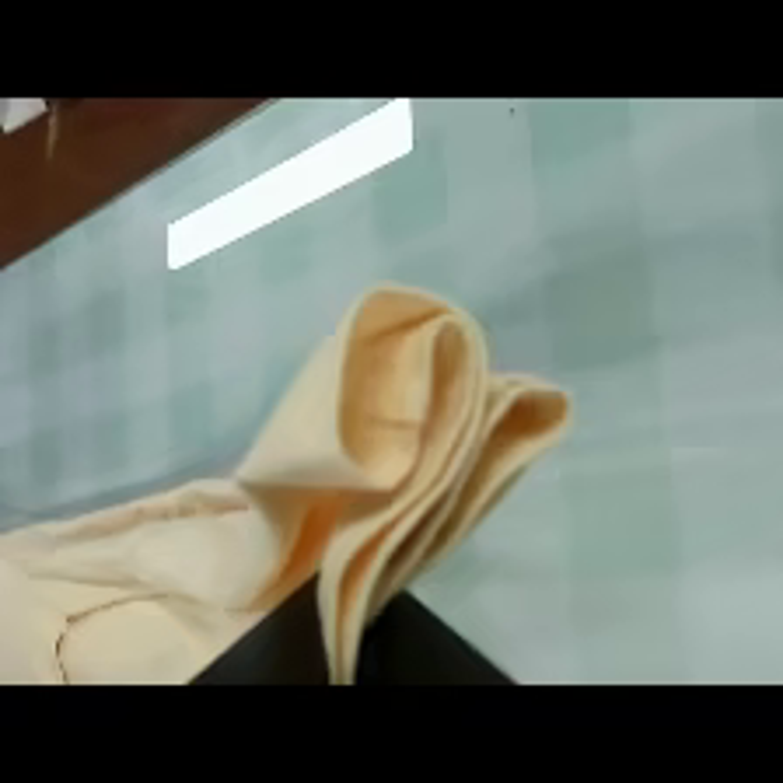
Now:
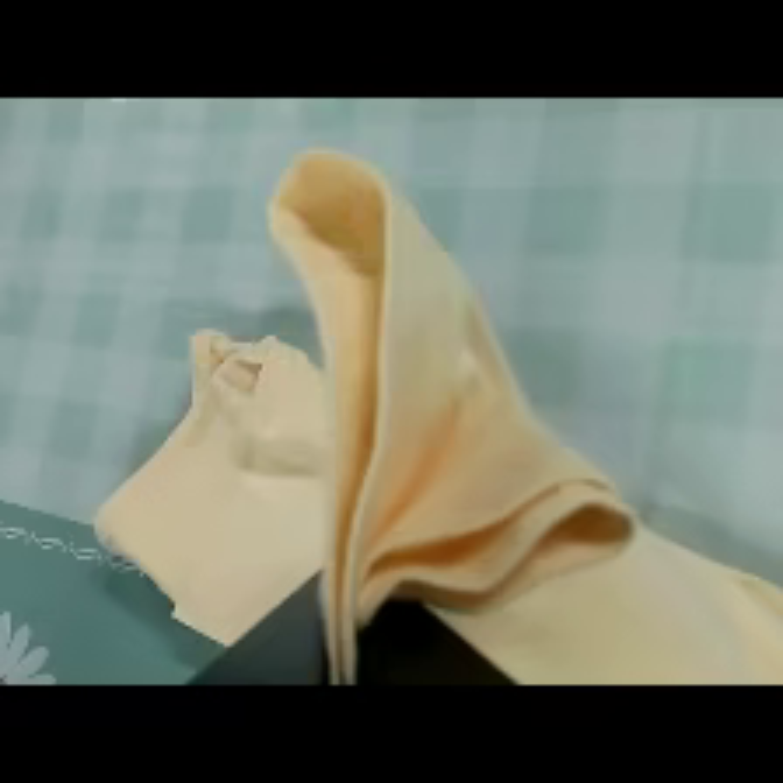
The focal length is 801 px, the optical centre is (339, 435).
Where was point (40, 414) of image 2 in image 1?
out of view
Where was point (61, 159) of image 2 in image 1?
out of view
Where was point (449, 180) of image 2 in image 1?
[201, 387]
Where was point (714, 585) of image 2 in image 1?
out of view
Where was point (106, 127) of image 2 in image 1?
out of view
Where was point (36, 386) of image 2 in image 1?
out of view
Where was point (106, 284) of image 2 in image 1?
out of view
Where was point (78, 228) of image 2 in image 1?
out of view
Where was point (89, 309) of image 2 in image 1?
out of view
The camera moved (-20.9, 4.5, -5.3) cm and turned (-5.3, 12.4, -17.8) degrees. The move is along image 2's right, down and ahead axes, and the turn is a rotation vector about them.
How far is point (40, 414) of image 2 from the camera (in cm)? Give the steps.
Same point in image 1: out of view, so can't triangulate
Estimated depth ≈ 58.1 cm
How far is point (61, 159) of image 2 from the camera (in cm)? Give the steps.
Same point in image 1: out of view, so can't triangulate
Estimated depth ≈ 61.8 cm
